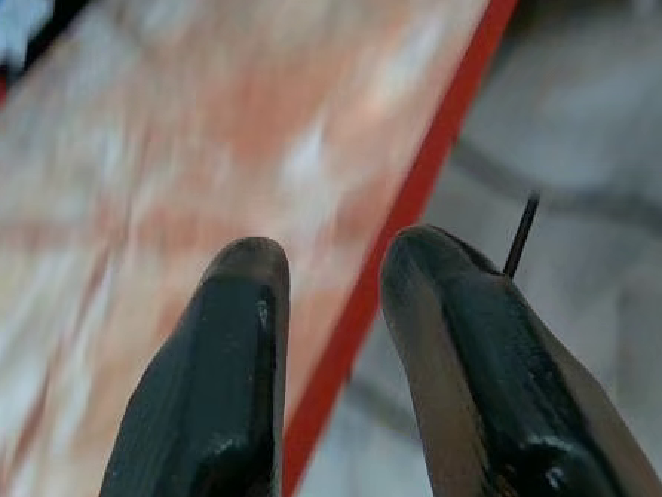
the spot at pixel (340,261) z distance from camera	22.9 cm
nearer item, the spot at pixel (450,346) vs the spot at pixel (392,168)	the spot at pixel (450,346)
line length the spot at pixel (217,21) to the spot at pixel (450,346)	50.1 cm
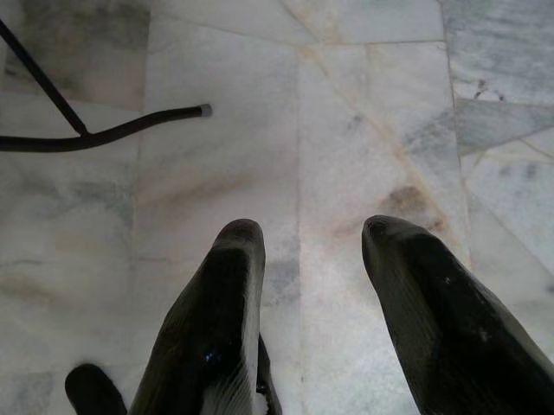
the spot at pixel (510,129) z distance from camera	72.6 cm
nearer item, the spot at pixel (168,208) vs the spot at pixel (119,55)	the spot at pixel (168,208)
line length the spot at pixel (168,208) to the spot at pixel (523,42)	84.7 cm
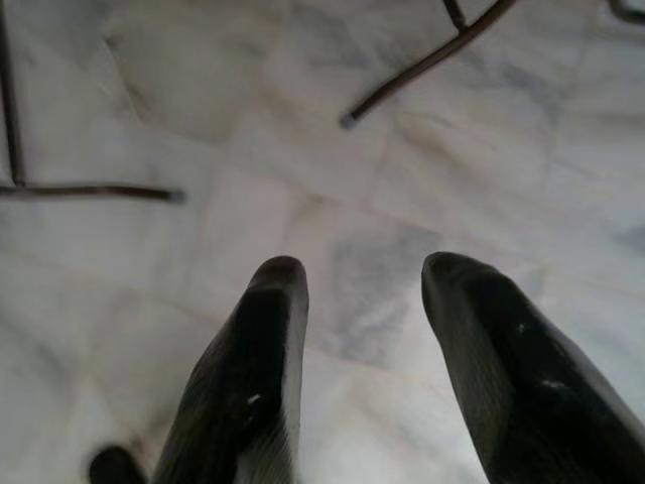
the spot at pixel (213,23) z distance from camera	84.2 cm
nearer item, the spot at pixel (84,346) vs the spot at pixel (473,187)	the spot at pixel (84,346)
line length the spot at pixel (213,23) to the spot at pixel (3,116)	45.1 cm
